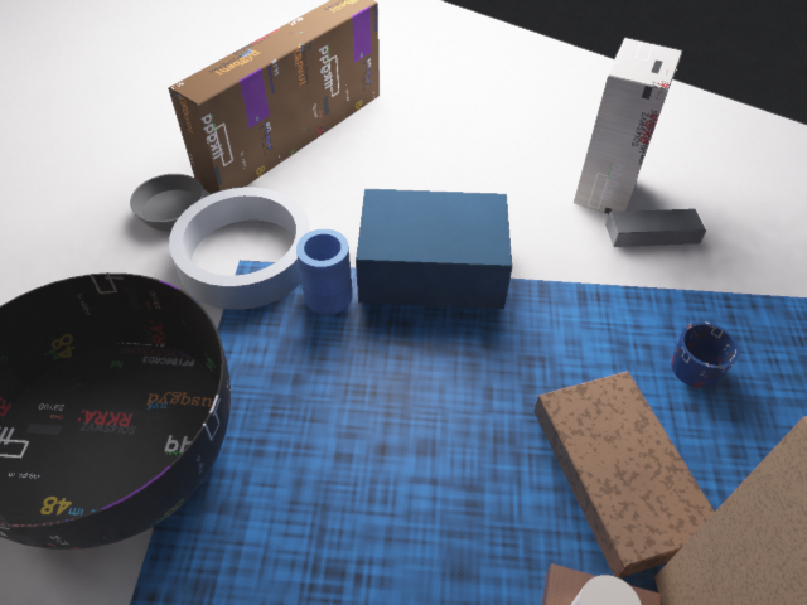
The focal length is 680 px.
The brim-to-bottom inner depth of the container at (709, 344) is 20 mm.
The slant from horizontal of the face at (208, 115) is 90 degrees.
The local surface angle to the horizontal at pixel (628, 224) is 0 degrees.
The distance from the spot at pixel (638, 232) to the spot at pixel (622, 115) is 83 mm.
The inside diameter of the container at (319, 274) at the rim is 23 mm.
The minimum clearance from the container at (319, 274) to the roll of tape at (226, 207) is 6 mm.
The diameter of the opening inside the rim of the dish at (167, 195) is 50 mm.
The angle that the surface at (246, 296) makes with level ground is 90 degrees.
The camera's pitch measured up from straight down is 39 degrees.
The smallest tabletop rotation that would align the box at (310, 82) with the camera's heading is 39 degrees.
